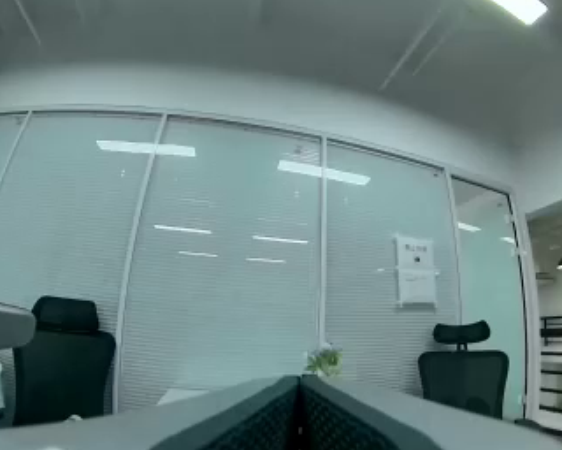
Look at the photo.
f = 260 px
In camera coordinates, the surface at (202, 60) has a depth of 1.89 metres.
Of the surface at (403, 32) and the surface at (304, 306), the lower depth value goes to the surface at (304, 306).
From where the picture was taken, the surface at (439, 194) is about 1.91 metres away.
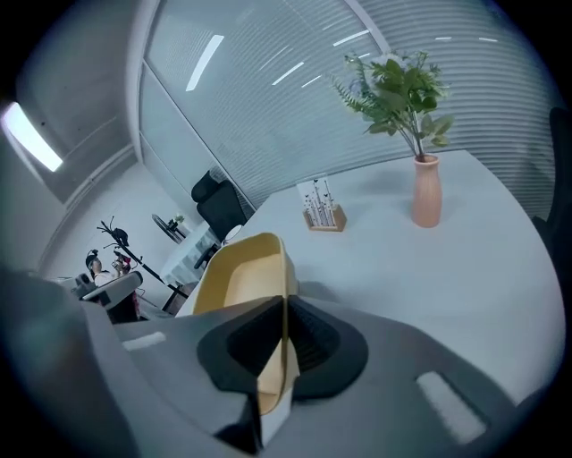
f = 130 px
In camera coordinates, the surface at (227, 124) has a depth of 0.62 metres.
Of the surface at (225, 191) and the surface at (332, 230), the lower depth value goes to the surface at (332, 230).
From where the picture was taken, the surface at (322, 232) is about 0.36 metres away.
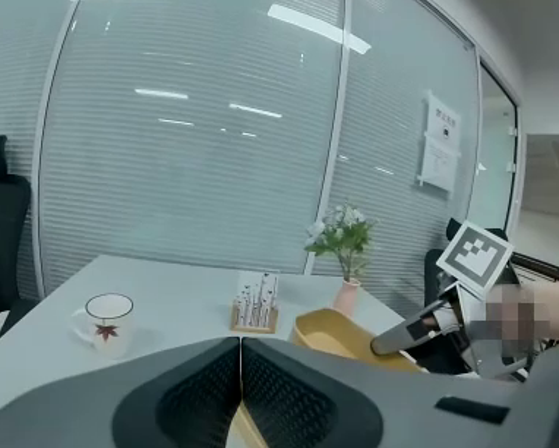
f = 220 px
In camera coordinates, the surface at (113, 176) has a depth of 0.61 metres.
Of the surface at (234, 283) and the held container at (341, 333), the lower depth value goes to the held container at (341, 333).
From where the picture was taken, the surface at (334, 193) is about 0.89 metres away.
